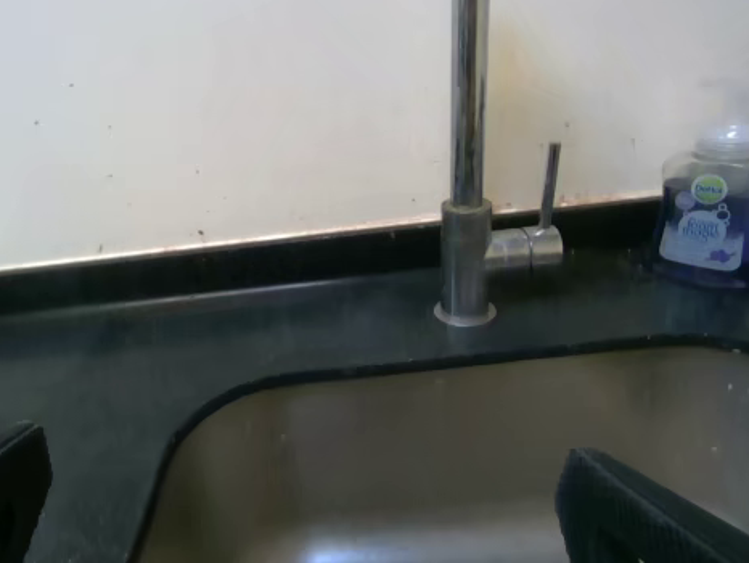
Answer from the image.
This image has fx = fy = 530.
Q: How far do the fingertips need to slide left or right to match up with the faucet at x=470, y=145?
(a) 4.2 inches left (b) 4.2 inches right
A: (b) 4.2 inches right
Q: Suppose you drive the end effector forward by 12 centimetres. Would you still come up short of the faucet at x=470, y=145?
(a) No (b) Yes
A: (b) Yes
